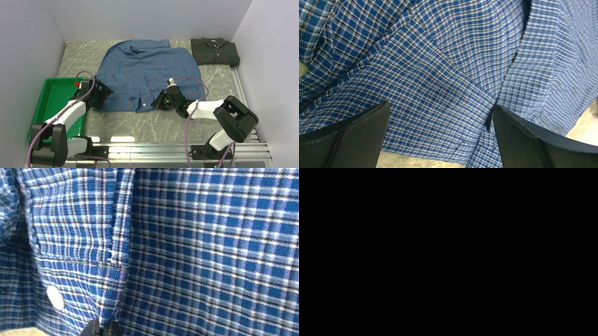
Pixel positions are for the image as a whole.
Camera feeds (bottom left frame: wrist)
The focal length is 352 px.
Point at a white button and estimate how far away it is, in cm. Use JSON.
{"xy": [55, 297], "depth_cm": 17.7}
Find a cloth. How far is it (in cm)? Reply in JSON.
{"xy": [252, 208], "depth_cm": 12.9}
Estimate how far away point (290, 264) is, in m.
0.124
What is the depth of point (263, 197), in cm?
12.6
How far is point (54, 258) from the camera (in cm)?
16.9
